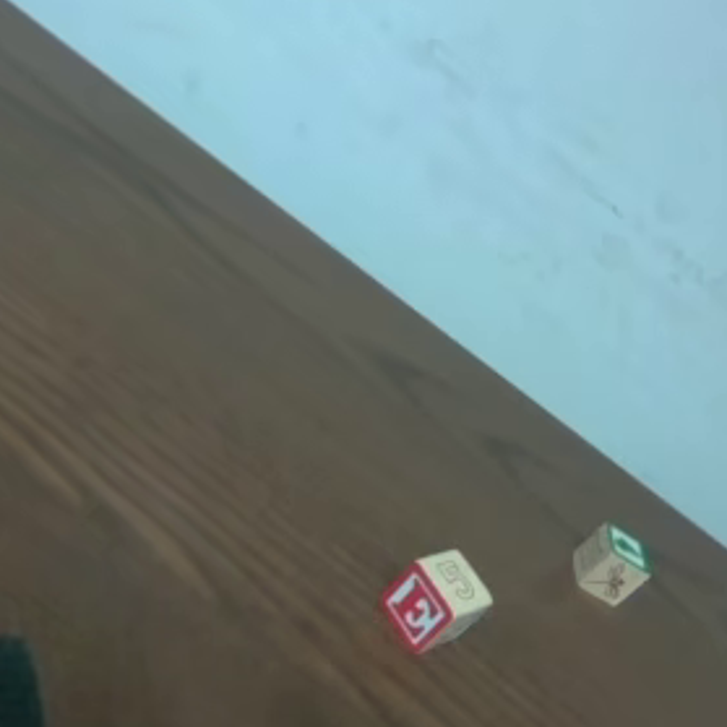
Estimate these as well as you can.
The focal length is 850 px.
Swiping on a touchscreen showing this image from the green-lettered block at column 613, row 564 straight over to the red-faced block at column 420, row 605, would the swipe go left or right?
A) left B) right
A
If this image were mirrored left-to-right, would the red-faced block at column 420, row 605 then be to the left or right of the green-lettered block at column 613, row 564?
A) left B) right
B
